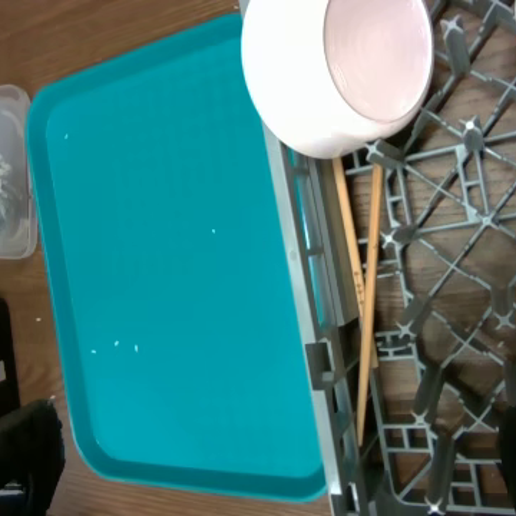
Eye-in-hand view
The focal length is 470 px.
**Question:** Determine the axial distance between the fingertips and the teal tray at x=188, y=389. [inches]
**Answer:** 11.0 in.

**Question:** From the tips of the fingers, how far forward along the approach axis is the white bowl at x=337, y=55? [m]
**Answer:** 0.183 m.

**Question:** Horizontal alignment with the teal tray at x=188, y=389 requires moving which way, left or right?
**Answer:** Left.

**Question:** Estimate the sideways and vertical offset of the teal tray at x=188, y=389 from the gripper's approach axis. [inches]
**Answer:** Left 3.5 in; down 9.0 in.

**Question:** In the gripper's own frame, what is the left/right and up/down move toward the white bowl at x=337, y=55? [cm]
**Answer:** Right 2.7 cm; up 6.6 cm.

